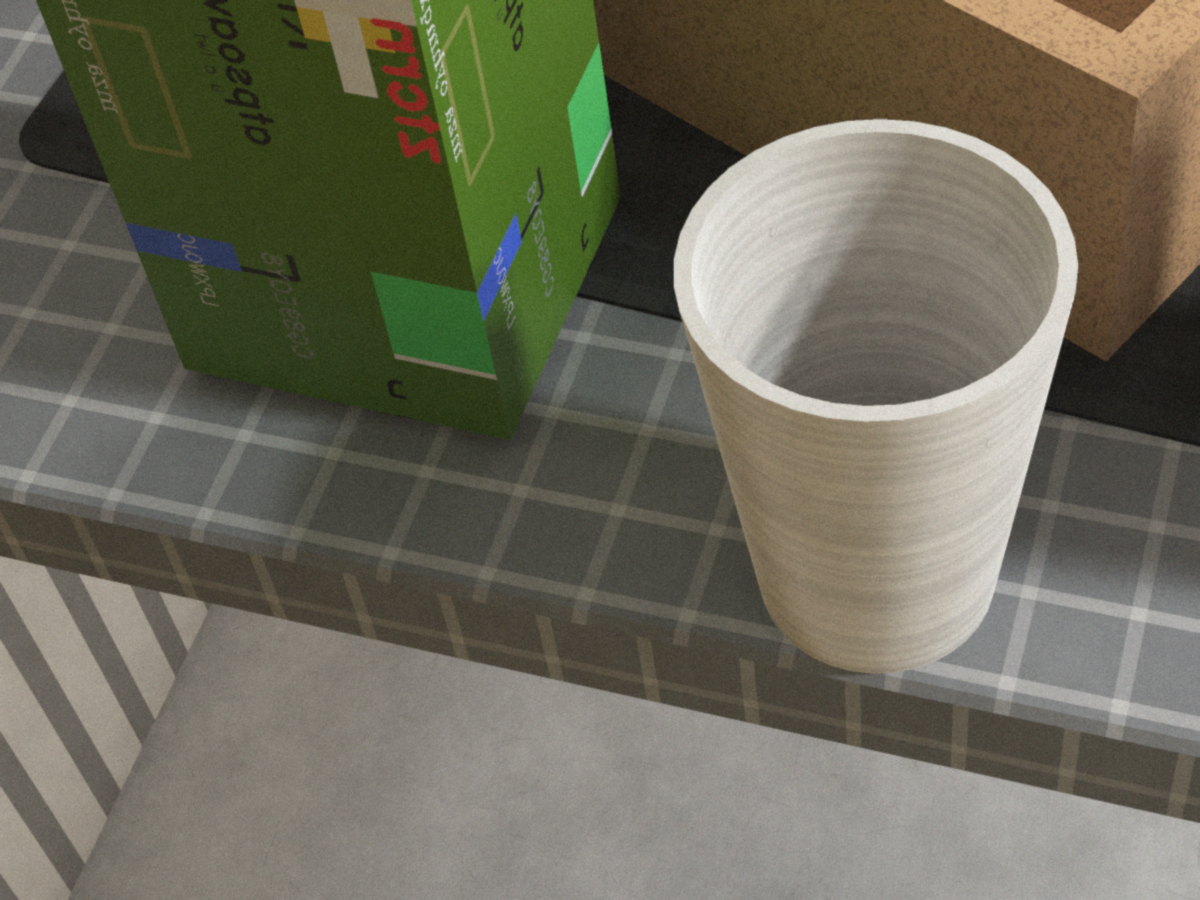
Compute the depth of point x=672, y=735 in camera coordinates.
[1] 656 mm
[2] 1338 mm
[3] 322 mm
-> 2
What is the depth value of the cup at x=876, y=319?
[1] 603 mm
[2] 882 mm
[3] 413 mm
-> 3
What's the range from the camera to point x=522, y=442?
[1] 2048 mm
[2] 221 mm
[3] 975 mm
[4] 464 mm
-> 4
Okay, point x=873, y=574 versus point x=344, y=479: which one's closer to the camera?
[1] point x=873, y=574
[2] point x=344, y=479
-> 1
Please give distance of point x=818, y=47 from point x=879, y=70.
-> 16 mm
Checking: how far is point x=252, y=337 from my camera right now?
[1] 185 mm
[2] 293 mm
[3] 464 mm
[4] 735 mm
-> 3
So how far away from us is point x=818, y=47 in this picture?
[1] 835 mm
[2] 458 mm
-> 2
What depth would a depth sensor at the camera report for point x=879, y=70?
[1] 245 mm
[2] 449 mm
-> 2
